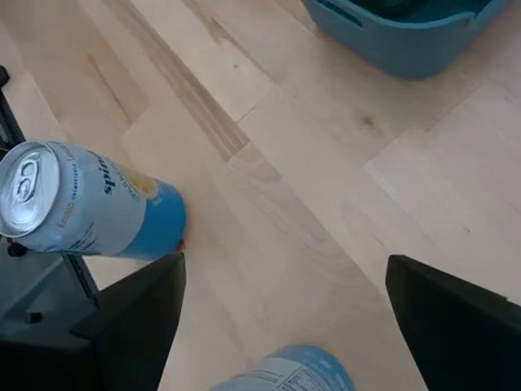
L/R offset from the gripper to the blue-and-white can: 4.2 inches left
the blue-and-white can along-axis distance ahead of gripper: 3.2 inches
